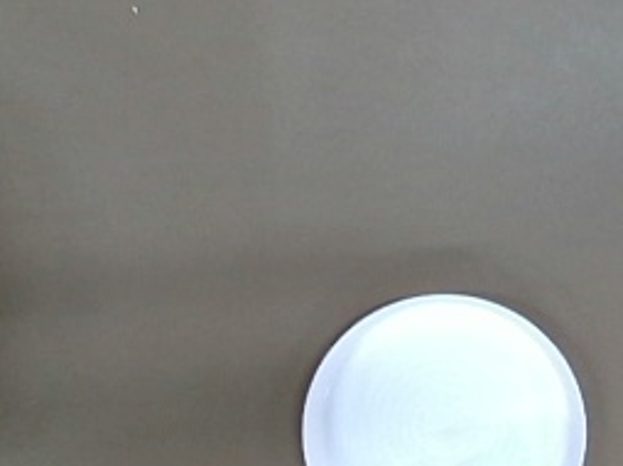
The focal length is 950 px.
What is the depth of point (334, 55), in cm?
61.2
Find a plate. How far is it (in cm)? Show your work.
Position in the image: (442, 398)
Edges: (302, 432), (584, 432)
Span in the image = 584 − 302 = 282 px
Actual span ≈ 18.5 cm
Depth = focal length × actual span / span in the image = 950 × 18.5 / 282 = 62.3 cm
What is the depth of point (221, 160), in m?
0.619
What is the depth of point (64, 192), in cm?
62.2
